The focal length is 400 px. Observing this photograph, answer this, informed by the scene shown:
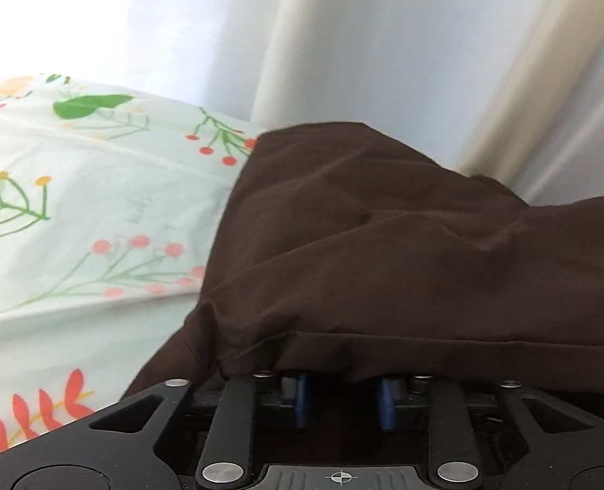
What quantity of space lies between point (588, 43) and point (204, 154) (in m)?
0.355

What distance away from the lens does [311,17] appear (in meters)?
0.333

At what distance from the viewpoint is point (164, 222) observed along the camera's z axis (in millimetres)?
213

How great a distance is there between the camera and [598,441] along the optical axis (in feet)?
0.180

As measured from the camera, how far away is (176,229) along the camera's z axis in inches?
8.30

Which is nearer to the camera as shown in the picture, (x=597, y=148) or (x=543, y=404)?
(x=543, y=404)

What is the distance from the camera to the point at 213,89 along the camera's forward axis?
39.0 cm

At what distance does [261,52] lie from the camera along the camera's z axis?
14.26 inches

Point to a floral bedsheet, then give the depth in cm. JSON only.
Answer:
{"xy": [46, 208], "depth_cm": 19.6}

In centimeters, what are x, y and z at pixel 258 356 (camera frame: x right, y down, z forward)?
(-1.2, 2.9, 10.1)

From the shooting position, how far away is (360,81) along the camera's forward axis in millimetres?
374

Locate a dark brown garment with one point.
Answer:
[445, 261]

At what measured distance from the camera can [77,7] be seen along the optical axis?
334mm

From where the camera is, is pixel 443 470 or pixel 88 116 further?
pixel 88 116

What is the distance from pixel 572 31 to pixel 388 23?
0.579 ft

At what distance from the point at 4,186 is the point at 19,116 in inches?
4.13

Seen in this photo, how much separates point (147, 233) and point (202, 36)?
25.9cm

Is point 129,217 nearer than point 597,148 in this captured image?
Yes

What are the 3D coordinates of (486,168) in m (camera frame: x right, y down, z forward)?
(0.199, -0.085, 0.396)
